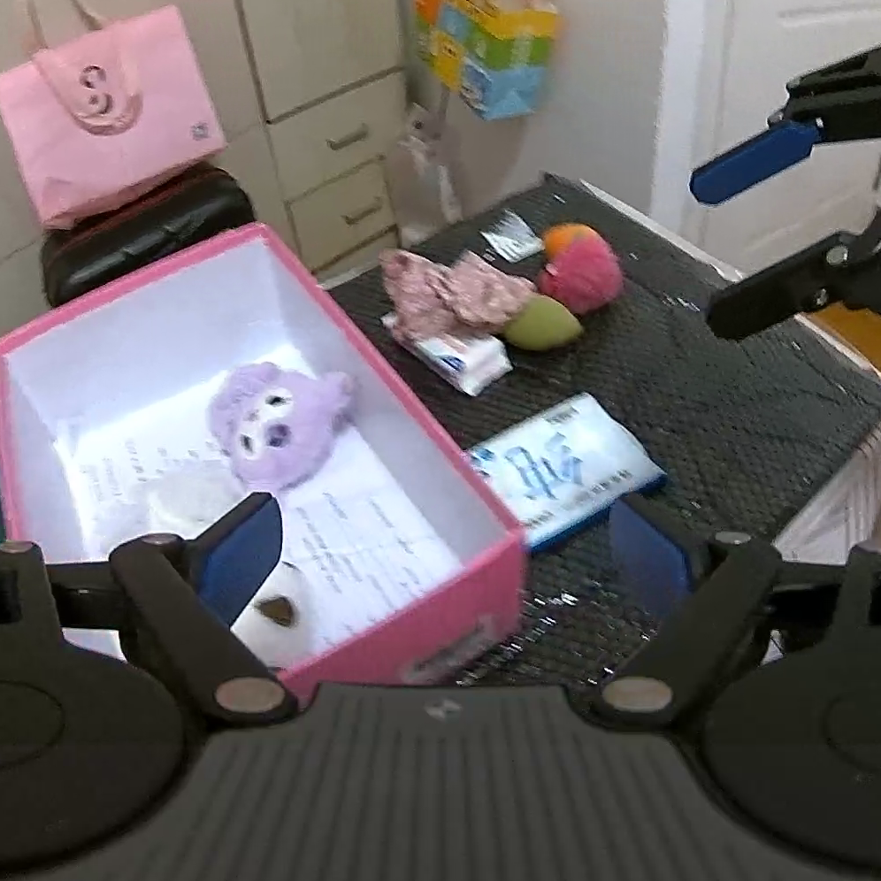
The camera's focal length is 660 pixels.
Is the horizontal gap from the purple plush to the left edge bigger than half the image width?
no

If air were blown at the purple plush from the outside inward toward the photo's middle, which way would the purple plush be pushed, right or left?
right

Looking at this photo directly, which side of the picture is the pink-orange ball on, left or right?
right

